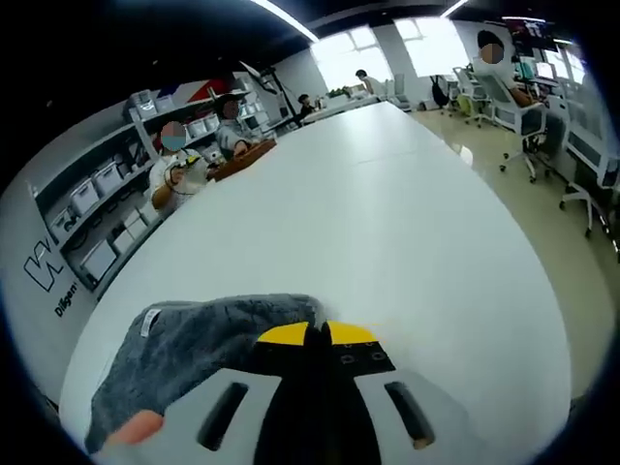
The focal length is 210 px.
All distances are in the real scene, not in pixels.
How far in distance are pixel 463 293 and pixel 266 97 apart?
19.710 ft

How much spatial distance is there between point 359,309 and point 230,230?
0.952ft

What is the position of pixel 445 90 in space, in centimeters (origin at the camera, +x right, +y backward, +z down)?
(285.1, -295.8, -307.7)

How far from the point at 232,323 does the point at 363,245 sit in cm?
13.7

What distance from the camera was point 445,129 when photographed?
263.5 cm

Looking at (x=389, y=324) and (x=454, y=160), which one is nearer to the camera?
(x=389, y=324)

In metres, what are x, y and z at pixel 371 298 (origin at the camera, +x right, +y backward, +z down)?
(0.042, -0.142, 0.049)

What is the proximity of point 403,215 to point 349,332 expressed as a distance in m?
0.147

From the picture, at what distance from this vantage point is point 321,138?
72.6cm

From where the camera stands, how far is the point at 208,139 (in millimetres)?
2833

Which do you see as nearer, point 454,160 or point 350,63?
point 454,160

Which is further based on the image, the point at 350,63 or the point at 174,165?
the point at 350,63

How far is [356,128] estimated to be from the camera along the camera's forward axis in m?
0.636

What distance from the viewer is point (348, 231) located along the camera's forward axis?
0.216 metres

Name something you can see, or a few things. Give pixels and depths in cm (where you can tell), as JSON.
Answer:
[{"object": "small white tag", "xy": [148, 321]}, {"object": "long white table", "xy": [387, 223], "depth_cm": 19.9}]

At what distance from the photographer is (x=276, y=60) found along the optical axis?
4.225 metres

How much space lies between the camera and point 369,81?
3.399 meters

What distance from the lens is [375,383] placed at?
0.054 meters
